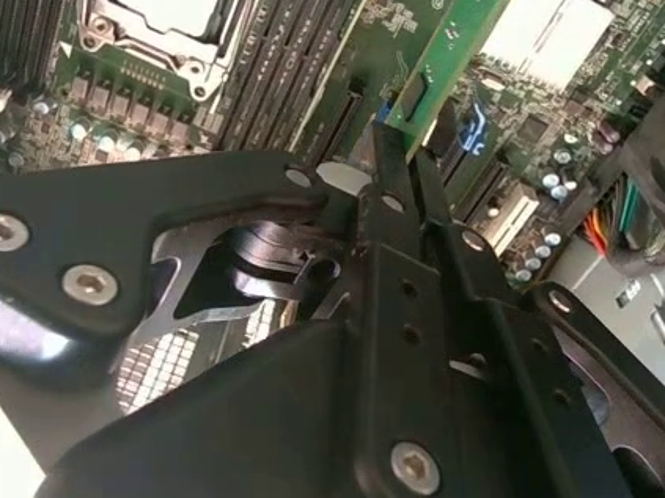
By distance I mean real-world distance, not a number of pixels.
Can you estimate how far the point at [101, 391] is from the point at [203, 98]? Round it.
0.25 m
Can you estimate how far the point at [172, 128] is from the point at [431, 385]? Round it.
0.26 m
Can you estimate how far the point at [302, 266] is from the point at [544, 156]? Round it.
0.23 m
What's the distance from my viewpoint to the point at [172, 128]? Round it.
0.31 m
I need the depth offset of the point at [203, 98] relative to the point at [101, 391], please. Round it.
0.23 m
